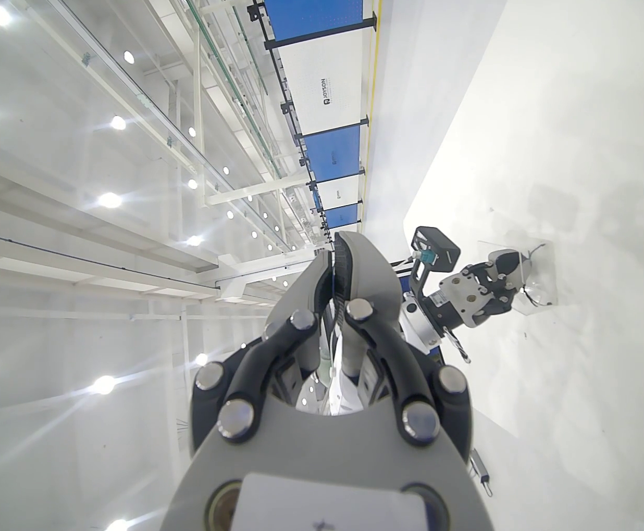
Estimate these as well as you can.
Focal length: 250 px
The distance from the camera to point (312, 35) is ninety-six inches.
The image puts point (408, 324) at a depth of fourteen inches.
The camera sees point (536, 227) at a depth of twelve inches.
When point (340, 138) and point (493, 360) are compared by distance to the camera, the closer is point (493, 360).
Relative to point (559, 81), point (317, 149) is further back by one hundred fifty-eight inches.
